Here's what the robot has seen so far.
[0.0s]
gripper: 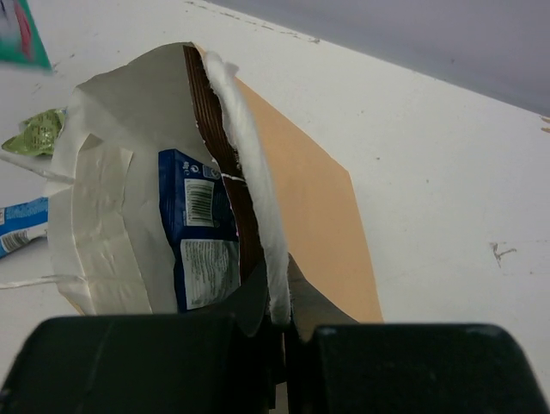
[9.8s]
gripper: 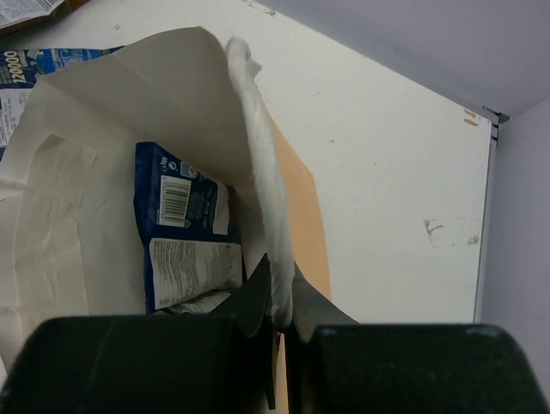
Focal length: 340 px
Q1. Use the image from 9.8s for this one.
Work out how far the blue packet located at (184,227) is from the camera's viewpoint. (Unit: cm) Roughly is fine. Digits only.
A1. 29

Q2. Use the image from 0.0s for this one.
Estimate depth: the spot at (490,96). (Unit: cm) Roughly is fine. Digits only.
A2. 55

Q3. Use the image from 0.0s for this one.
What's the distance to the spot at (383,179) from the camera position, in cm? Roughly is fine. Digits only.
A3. 47

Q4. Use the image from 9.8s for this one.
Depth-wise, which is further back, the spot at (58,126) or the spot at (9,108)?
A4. spot at (9,108)

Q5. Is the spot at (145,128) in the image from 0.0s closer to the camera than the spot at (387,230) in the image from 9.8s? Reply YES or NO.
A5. YES

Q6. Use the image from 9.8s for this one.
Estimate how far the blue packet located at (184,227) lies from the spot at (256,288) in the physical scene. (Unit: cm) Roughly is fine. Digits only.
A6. 20

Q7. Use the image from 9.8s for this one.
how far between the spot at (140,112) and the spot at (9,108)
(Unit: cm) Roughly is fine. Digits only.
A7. 24

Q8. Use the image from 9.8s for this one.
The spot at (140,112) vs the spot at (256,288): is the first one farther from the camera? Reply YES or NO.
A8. YES

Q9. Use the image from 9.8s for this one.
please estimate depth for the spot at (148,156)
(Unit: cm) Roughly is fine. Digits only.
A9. 27

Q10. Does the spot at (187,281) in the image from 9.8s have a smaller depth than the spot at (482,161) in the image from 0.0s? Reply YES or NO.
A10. YES

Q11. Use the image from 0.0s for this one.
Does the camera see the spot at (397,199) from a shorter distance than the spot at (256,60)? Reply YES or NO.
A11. YES

